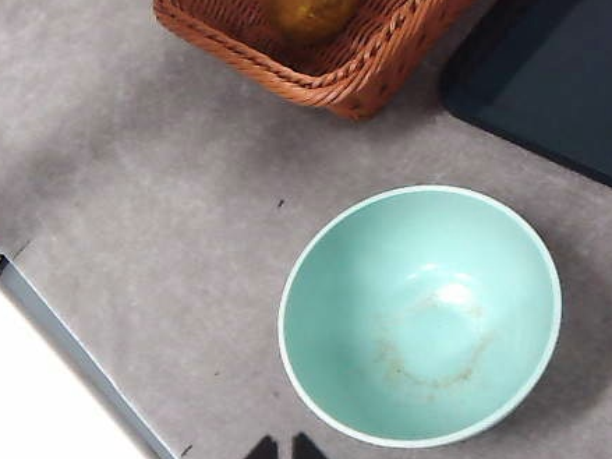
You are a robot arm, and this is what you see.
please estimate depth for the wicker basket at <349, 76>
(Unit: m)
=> Approx. 0.32 metres.
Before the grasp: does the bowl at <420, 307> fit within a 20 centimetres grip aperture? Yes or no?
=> Yes.
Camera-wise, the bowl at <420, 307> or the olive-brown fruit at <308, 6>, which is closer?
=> The bowl.
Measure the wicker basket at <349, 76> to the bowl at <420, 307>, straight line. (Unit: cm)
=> Approx. 12 centimetres.
